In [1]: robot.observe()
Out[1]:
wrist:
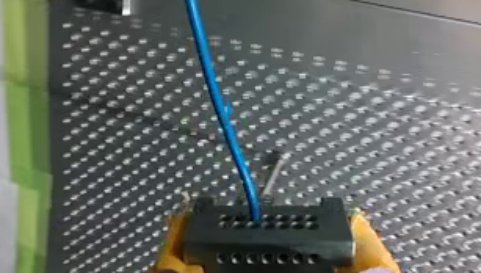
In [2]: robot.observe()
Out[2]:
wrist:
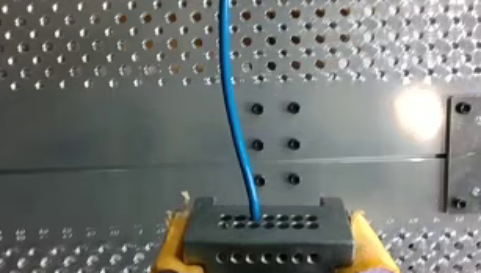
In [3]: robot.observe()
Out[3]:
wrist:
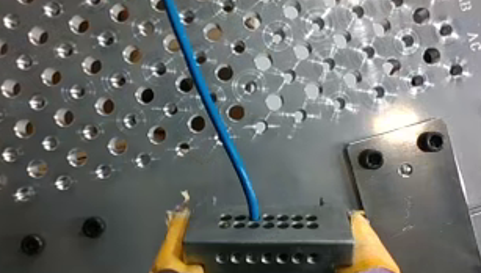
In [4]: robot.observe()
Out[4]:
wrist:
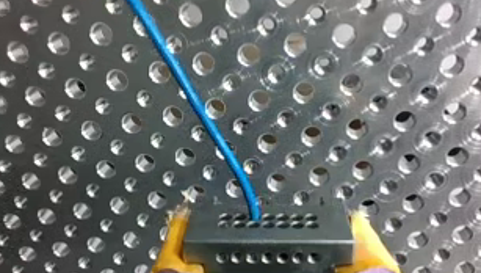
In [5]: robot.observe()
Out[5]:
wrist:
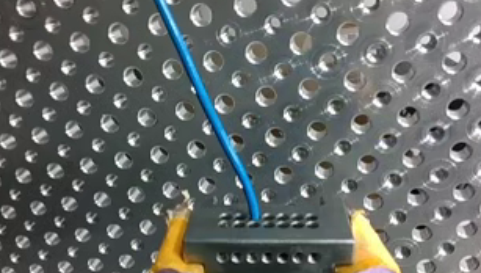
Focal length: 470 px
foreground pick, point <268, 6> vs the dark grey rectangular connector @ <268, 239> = The dark grey rectangular connector @ <268, 239>
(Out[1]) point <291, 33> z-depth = 17 inches
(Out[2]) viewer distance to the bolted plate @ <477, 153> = 15 inches
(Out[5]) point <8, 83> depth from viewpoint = 9 inches
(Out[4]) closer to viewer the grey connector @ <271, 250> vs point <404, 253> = The grey connector @ <271, 250>
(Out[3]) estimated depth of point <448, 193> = 9 inches
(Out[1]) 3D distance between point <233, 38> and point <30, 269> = 15 inches
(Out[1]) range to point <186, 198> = 20 inches
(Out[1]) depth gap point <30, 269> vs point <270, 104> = 5 inches
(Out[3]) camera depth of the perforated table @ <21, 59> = 9 inches
